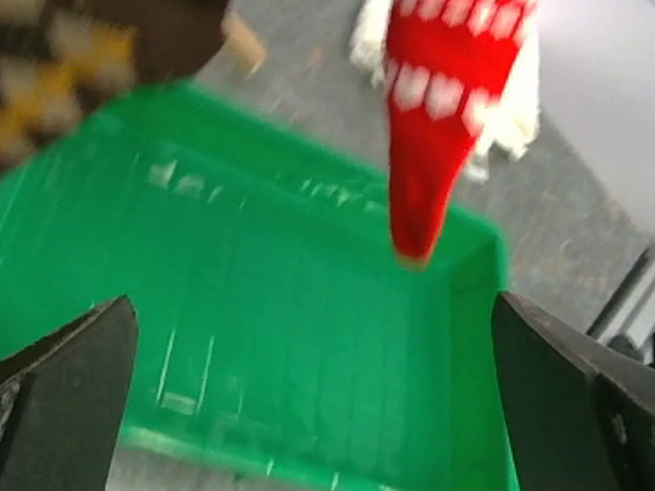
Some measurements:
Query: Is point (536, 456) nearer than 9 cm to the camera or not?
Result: no
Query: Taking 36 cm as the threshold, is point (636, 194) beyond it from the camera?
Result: yes
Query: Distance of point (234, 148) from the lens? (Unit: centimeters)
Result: It's 51.6 cm away.
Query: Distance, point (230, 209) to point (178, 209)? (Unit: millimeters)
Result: Somewhere around 41 mm.
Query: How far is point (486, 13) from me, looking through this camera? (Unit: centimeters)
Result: Depth: 18.8 cm.
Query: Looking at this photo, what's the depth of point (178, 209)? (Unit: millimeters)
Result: Its depth is about 499 mm.
